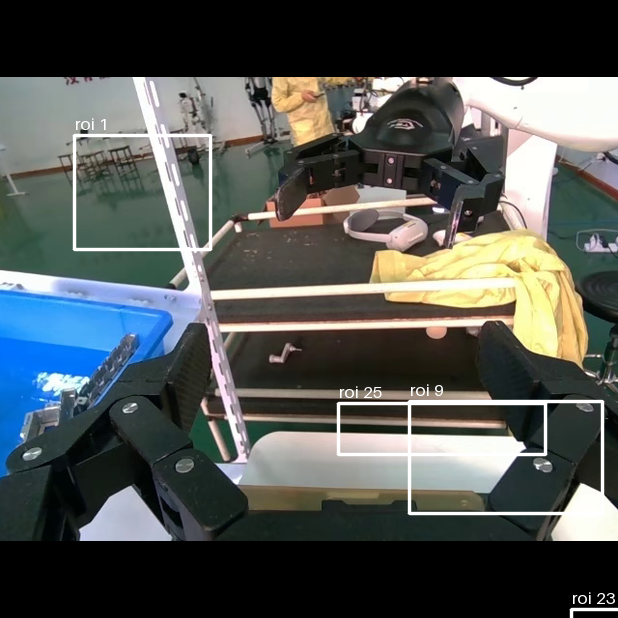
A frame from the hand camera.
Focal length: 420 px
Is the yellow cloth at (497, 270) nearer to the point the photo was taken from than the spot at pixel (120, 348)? No.
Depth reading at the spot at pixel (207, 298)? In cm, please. 69.4 cm.
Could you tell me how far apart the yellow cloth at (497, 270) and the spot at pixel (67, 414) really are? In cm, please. 100.6 cm.
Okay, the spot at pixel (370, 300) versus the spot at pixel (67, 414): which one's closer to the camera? The spot at pixel (67, 414).
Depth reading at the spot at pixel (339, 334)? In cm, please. 173.0 cm.
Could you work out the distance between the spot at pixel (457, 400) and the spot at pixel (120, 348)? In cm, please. 112.5 cm.
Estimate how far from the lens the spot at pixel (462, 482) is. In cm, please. 69.1 cm.
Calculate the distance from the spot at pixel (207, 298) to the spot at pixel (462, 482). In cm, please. 52.4 cm.
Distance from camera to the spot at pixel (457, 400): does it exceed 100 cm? Yes.
